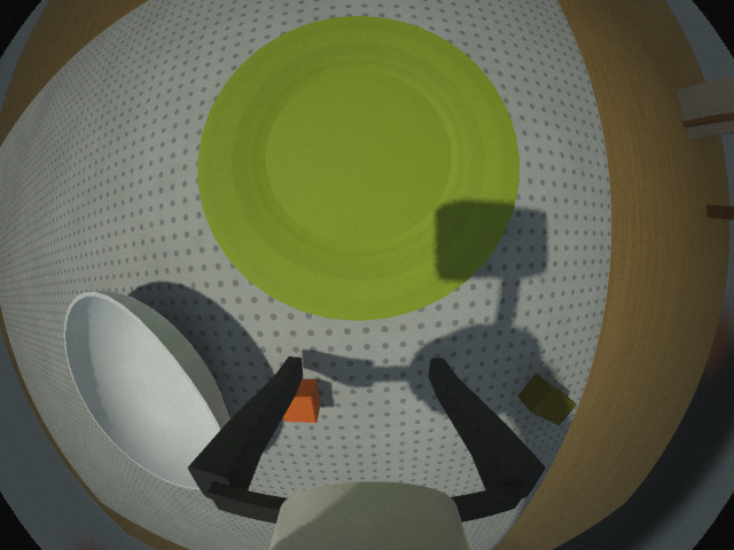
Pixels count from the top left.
Which of the bowl at x=142, y=383 or the plate at x=358, y=169 is the shorter distance from the camera? Return JSON.

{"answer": "plate"}

Tell me which of the spot at pixel x=649, y=180 and the spot at pixel x=143, y=378 is more distant from the lens. Return JSON.

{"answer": "spot at pixel x=649, y=180"}

Find the real distance, not the image one, between the plate at x=358, y=169 and the spot at pixel x=311, y=364. I need it in cm. Return JSON.

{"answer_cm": 13.2}

Tell me which of the spot at pixel x=639, y=383 and the spot at pixel x=314, y=134 sits nearer to the lens. Return JSON.

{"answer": "spot at pixel x=314, y=134"}

Which lies at the greater depth: the spot at pixel x=311, y=364 or the spot at pixel x=335, y=157? Return JSON.

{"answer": "spot at pixel x=311, y=364"}

Estimate the camera's range to the block at x=546, y=400. I need it in cm. Return JSON.

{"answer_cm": 16.2}

Verify: the spot at pixel x=178, y=496 has smaller depth from the camera than the cube at x=304, y=403. Return JSON.

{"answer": false}

